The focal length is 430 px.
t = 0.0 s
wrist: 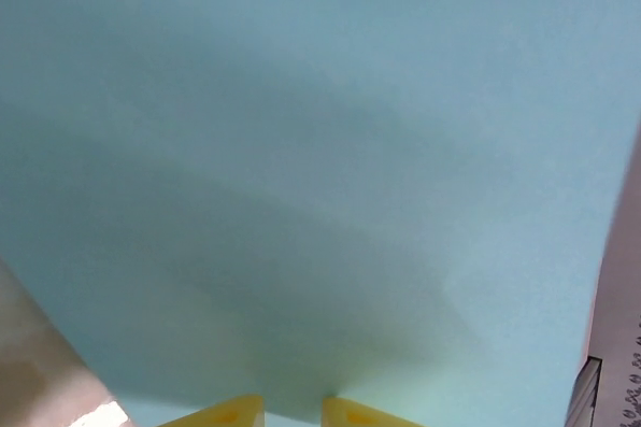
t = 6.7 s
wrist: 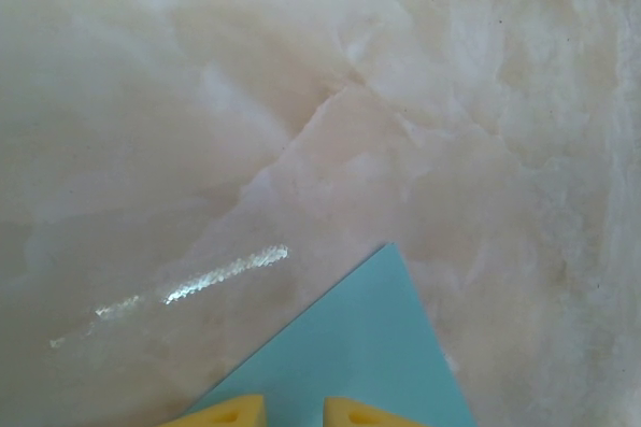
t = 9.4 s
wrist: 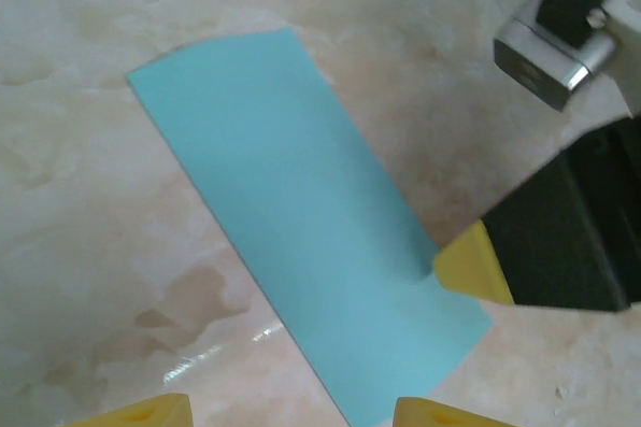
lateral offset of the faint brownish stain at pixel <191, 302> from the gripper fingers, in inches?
1.7 to the left
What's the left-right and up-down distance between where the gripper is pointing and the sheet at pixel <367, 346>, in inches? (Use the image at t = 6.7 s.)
0.8 to the right / 0.0 up
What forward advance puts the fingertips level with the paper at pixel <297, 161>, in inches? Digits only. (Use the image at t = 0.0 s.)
1.2
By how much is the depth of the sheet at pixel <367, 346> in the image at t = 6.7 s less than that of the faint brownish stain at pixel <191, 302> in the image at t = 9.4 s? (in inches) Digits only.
2.4
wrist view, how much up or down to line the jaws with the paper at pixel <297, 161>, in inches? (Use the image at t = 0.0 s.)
1.9 up
